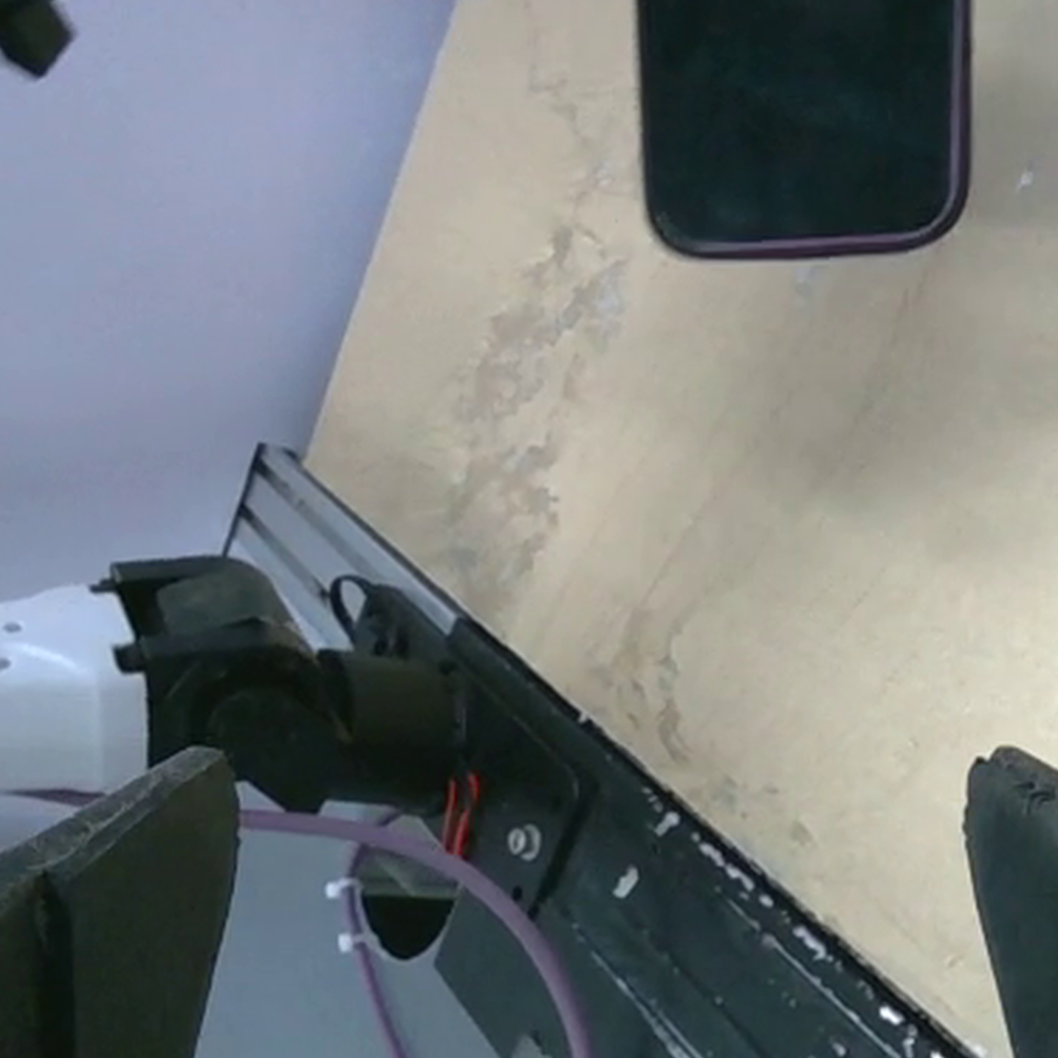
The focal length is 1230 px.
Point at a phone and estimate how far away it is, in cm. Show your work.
Location: (805, 43)
Endpoints: (641, 105), (969, 105)
Size in the image = 969 - 641 = 328 px
Actual size ≈ 7.3 cm
Distance = focal length * actual size / size in the image = 1230 * 7.3 / 328 = 27.4 cm
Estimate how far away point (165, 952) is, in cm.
12.4
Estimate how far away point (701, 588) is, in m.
0.438
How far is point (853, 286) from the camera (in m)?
0.401
